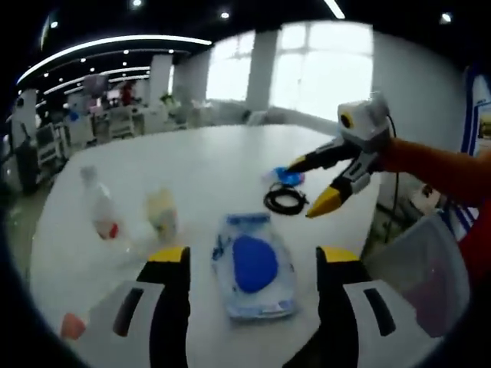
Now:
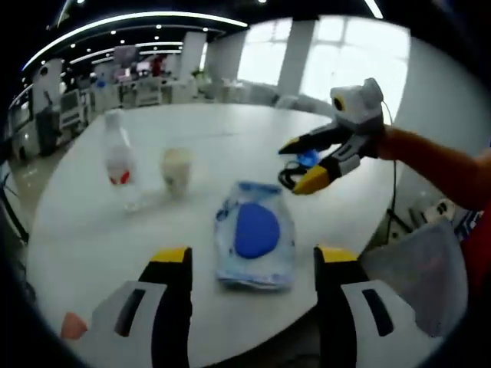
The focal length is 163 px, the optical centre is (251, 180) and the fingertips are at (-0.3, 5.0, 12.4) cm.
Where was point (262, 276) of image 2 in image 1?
[269, 306]
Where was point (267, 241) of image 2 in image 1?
[267, 273]
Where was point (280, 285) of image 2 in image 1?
[287, 311]
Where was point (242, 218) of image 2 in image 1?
[238, 253]
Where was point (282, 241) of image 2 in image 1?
[282, 269]
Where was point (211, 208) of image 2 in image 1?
[205, 248]
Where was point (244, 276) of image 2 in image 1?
[251, 310]
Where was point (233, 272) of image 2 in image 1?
[241, 309]
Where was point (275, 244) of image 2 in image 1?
[275, 273]
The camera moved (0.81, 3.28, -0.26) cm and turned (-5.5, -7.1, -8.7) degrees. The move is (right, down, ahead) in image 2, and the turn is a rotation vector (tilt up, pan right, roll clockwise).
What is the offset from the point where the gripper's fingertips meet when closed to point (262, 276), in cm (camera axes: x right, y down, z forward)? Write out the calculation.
In image 1: (269, 306)
Lens distortion: too large to triangulate
Depth by eye ≈ 19.1 cm
Right of the camera ≈ 1.4 cm
Down from the camera ≈ 12.9 cm
Offset = (right, down, depth) - fingertips = (1.4, 12.9, 19.1) - (-0.3, 5.0, 12.4) = (1.7, 7.9, 6.7) cm
Between the fingers? no
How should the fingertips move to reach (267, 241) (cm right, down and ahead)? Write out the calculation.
In image 1: (267, 273)
Lens distortion: too large to triangulate
Depth by eye ≈ 24.2 cm
Right of the camera ≈ 2.4 cm
Down from the camera ≈ 9.7 cm
Offset = (right, down, depth) - fingertips = (2.4, 9.7, 24.2) - (-0.3, 5.0, 12.4) = (2.7, 4.7, 11.8) cm
Between the fingers? no
